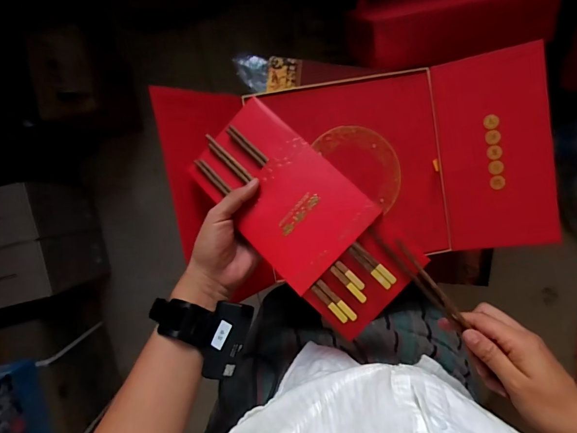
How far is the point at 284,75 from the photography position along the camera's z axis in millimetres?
612

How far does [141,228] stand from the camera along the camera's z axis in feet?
4.607

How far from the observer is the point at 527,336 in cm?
32.5

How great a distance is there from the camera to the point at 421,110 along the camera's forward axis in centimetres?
55.2

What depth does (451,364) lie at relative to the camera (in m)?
0.519

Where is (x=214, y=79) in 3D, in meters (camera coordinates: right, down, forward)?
(-0.295, -0.550, 1.471)

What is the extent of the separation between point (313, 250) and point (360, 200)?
71 mm

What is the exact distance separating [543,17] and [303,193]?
0.528m

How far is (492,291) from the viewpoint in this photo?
1321 mm

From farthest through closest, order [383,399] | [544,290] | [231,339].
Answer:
[544,290], [231,339], [383,399]

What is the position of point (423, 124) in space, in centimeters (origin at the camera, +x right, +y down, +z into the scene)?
(21.0, -14.3, 55.6)

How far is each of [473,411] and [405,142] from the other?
40.9 centimetres

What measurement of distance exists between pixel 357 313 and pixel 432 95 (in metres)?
0.370

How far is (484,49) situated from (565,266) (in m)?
1.085

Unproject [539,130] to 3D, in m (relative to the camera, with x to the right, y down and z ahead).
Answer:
(0.354, -0.121, 0.497)

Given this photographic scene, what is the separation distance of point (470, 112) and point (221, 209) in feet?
1.314

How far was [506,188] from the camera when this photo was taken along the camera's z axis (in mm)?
528

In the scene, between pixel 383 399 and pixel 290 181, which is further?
pixel 290 181

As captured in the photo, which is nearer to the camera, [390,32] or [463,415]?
[463,415]

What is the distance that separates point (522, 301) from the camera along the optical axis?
133.0 centimetres

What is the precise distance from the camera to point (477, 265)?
64.1cm

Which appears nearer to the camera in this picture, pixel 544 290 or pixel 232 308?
pixel 232 308

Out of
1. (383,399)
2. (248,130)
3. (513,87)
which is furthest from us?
(513,87)
